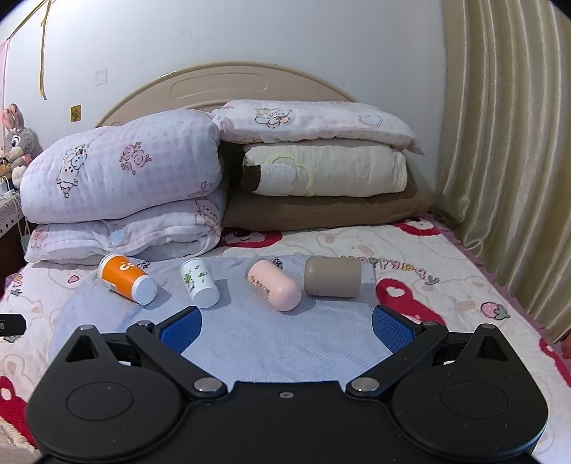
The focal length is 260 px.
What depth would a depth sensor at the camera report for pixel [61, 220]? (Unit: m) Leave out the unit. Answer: 0.525
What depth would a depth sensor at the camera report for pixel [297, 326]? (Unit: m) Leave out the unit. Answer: 0.439
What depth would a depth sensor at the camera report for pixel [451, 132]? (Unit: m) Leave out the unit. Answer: 1.004
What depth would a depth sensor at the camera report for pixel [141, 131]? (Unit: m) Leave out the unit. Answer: 0.527
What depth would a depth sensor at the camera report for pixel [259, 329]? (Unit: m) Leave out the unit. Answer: 0.433
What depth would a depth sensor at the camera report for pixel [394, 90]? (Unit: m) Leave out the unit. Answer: 1.019
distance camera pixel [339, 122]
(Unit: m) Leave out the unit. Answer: 0.667
